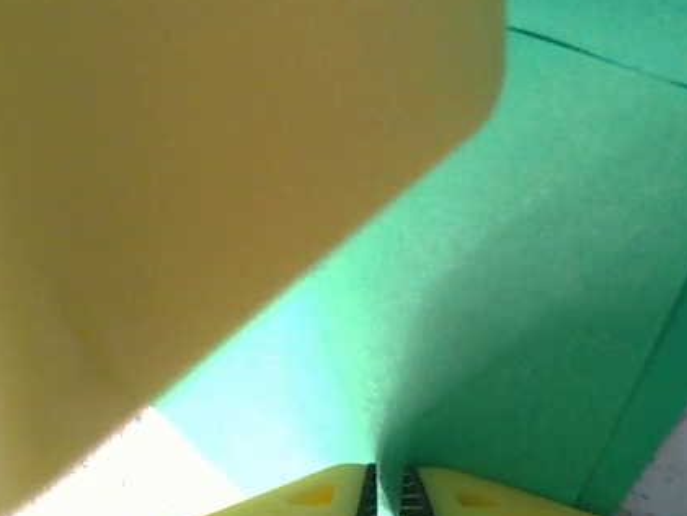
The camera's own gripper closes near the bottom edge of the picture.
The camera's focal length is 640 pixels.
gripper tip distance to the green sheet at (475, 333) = 30 mm
